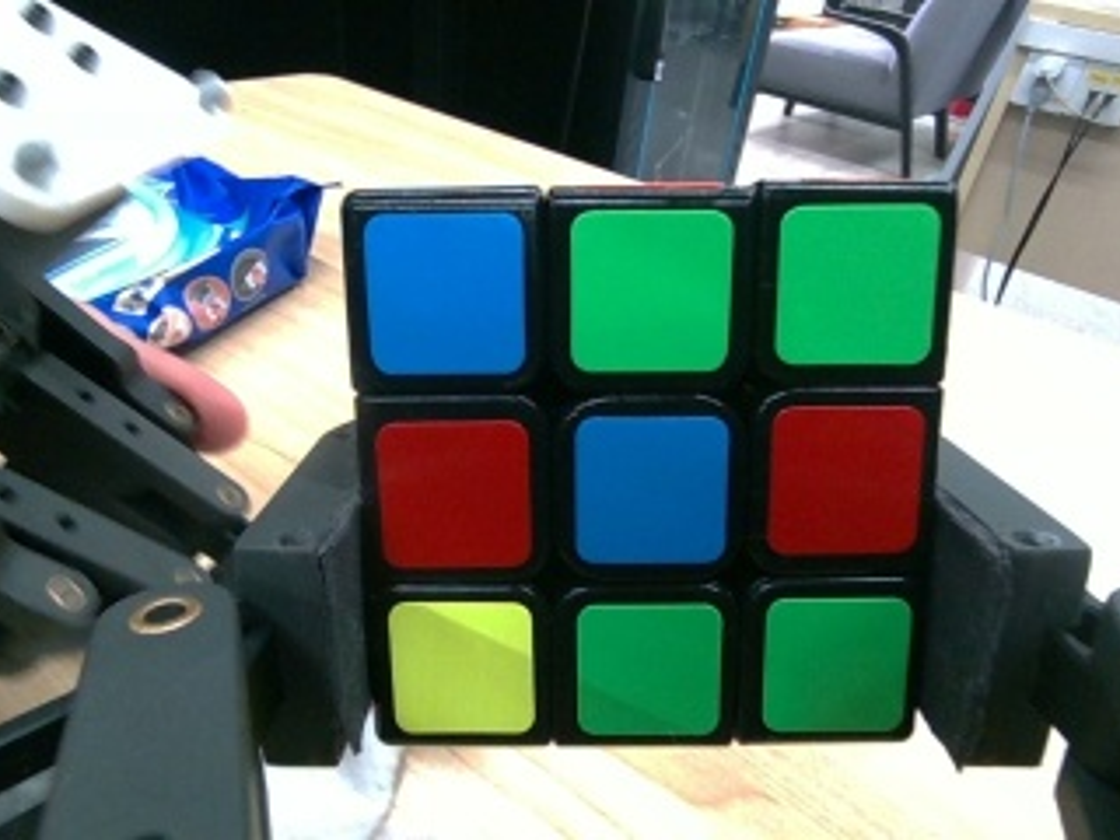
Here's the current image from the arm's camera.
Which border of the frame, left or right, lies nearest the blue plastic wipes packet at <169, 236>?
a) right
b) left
b
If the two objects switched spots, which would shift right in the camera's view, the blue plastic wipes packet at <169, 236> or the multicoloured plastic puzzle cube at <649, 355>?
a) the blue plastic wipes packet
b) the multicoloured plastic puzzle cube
a
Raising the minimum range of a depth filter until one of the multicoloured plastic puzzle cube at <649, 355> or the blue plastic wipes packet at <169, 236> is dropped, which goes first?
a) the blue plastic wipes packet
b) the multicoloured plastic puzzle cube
b
